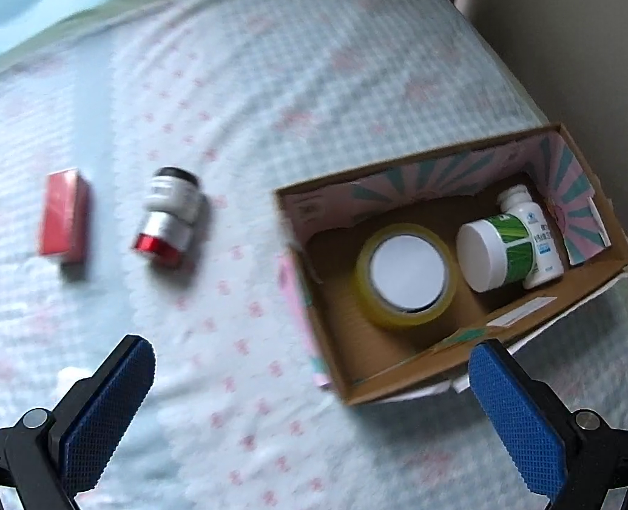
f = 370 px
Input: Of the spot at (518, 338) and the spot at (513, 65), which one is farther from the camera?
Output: the spot at (513, 65)
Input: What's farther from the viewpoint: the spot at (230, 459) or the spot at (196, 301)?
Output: the spot at (196, 301)
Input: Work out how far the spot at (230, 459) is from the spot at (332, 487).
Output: 99 mm
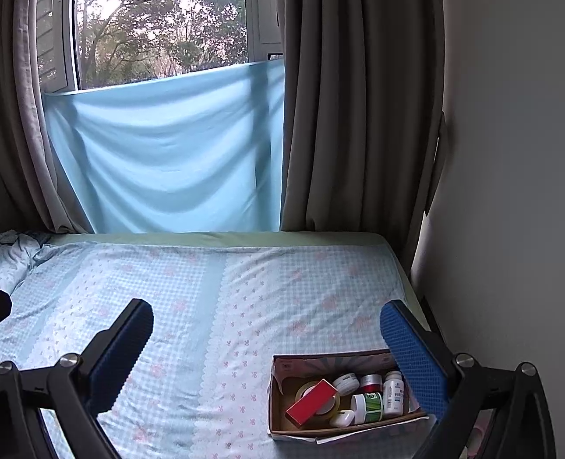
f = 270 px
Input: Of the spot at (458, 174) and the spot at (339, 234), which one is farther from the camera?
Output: the spot at (339, 234)
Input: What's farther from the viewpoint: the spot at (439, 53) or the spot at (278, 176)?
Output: the spot at (278, 176)
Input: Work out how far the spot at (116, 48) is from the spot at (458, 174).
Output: 1433 mm
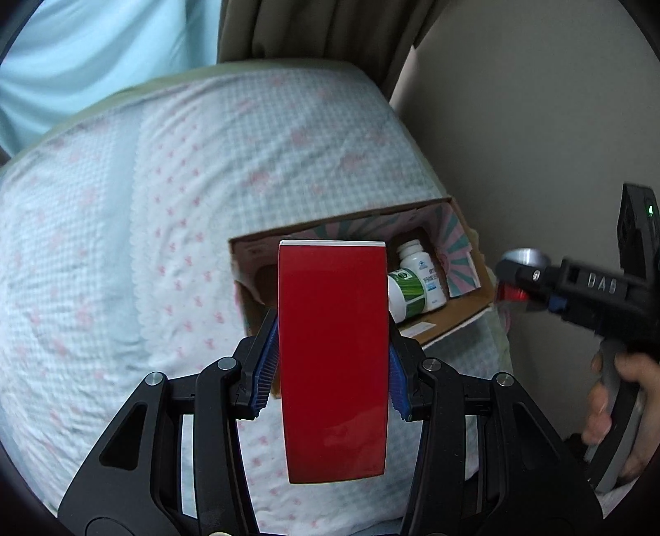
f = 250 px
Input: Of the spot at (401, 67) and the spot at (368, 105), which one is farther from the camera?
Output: the spot at (401, 67)
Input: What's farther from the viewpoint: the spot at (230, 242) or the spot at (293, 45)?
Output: the spot at (293, 45)
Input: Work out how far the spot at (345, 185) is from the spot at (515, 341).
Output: 591 mm
